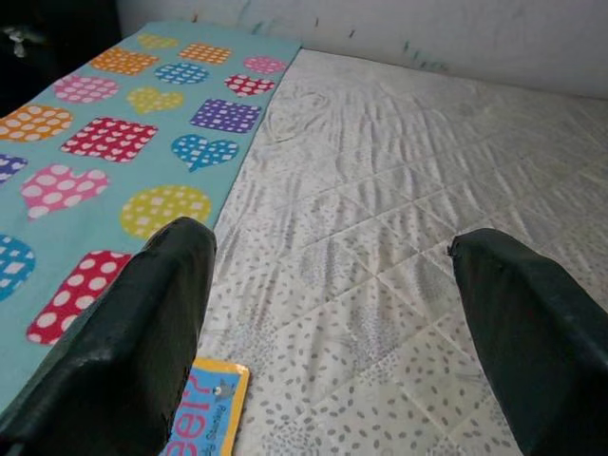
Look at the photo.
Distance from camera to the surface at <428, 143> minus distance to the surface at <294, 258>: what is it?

Around 33.0 centimeters, I think.

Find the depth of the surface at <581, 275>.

Roughly 61.5 centimeters from the viewpoint.

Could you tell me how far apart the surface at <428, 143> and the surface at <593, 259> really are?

The distance is about 39.7 centimeters.

